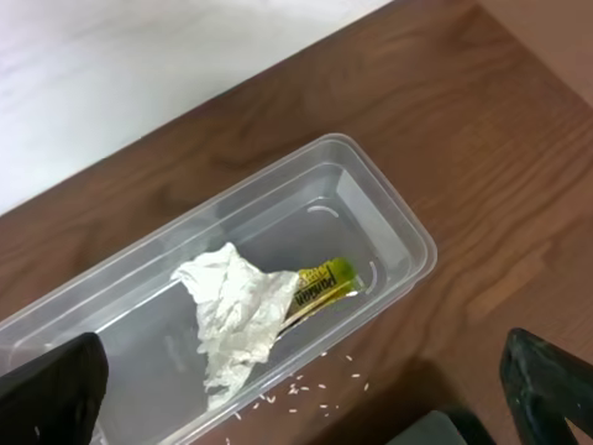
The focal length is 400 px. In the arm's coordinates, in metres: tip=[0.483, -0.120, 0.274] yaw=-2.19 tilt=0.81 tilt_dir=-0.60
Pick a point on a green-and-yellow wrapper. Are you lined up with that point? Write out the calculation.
Green-and-yellow wrapper: pixel (324, 284)
Where the gripper would land if lowered vertically: (302, 379)
Offset right in the picture ~ 0.020 m
Offset up in the picture ~ 0.081 m
Picture right, in the arm's axes = (cos(yaw), sin(yaw)) = (cos(-2.19), sin(-2.19)) = (-0.580, -0.814)
Picture up, in the arm's axes = (-sin(yaw), cos(yaw)) = (0.814, -0.580)
Move = offset right * picture right + offset up * picture up = 0.020 * (-0.580, -0.814) + 0.081 * (0.814, -0.580) = (0.054, -0.063) m
New position = tip + move = (0.483, -0.120) + (0.054, -0.063) = (0.537, -0.183) m
Length of the move = sqrt(0.054**2 + (-0.063)**2) = 0.083 m
Lined up (within 0.02 m)? 0.083 >= 0.02, so no
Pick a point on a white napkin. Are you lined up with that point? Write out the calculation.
White napkin: pixel (232, 314)
Where the gripper would land if lowered vertically: (302, 379)
Offset right in the picture ~ -0.058 m
Offset up in the picture ~ 0.051 m
Picture right, in the arm's axes = (cos(yaw), sin(yaw)) = (cos(-2.19), sin(-2.19)) = (-0.580, -0.814)
Picture up, in the arm's axes = (-sin(yaw), cos(yaw)) = (0.814, -0.580)
Move = offset right * picture right + offset up * picture up = -0.058 * (-0.580, -0.814) + 0.051 * (0.814, -0.580) = (0.075, 0.018) m
New position = tip + move = (0.483, -0.120) + (0.075, 0.018) = (0.558, -0.102) m
Length of the move = sqrt(0.075**2 + 0.018**2) = 0.077 m
Lined up (within 0.02 m)? 0.077 >= 0.02, so no
